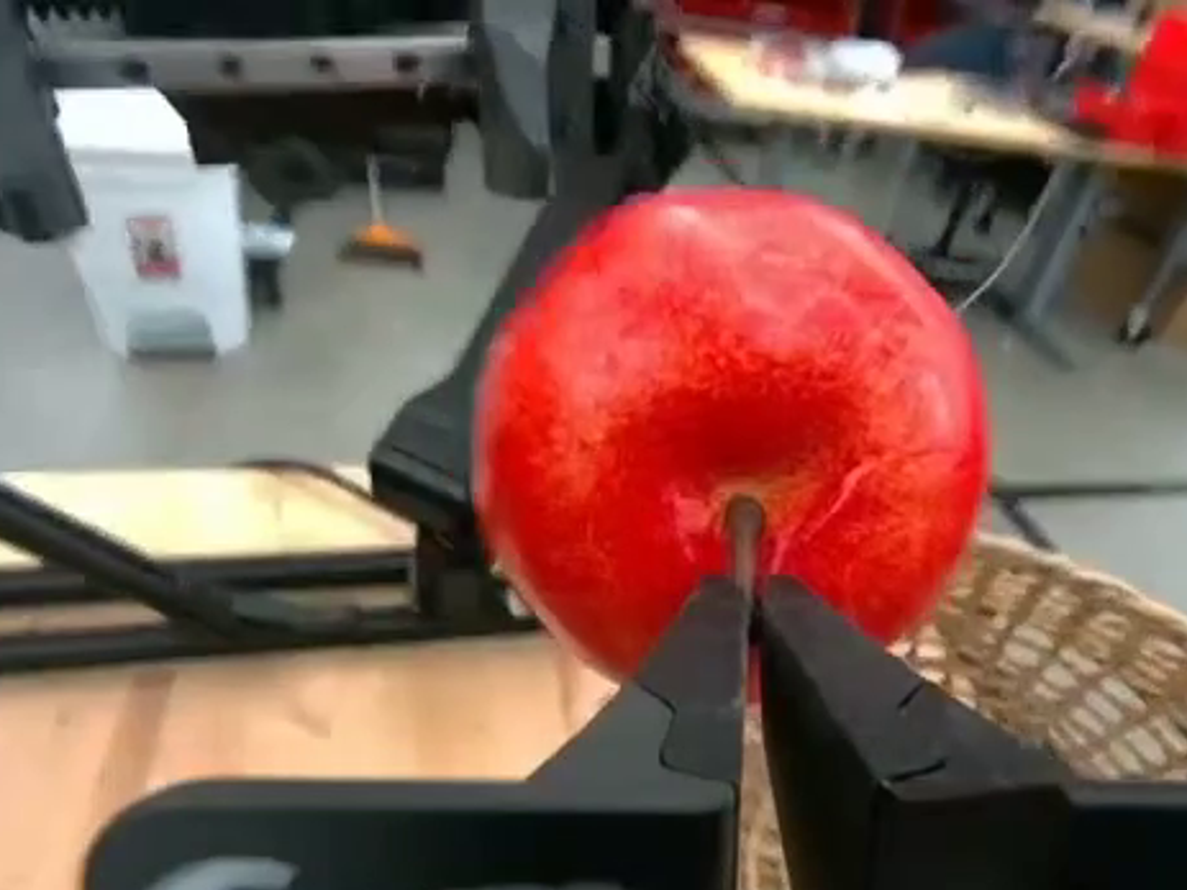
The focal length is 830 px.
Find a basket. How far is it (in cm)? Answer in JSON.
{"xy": [1180, 680], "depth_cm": 36.0}
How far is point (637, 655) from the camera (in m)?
0.123
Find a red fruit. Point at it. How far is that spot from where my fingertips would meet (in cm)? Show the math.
Where the fingertips would meet: pixel (741, 606), depth ~ 10.9 cm
Red fruit: pixel (729, 357), depth ~ 11.6 cm
Ahead = object depth - fingertip depth = 11.6 - 10.9 = 0.7 cm
Right of the fingertips ~ -0.1 cm
Down from the fingertips ~ -3.4 cm
Total distance = sqrt(ahead**2 + right**2 + down**2) = sqrt(0.7**2 + (-0.1)**2 + (-3.4)**2) = 3.5 cm
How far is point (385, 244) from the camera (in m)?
2.591
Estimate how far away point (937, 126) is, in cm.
223.2
